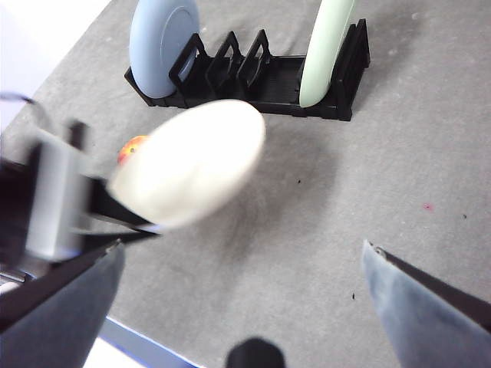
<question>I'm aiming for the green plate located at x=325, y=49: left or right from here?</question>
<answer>right</answer>
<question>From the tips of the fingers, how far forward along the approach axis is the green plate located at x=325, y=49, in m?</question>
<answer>0.287 m</answer>
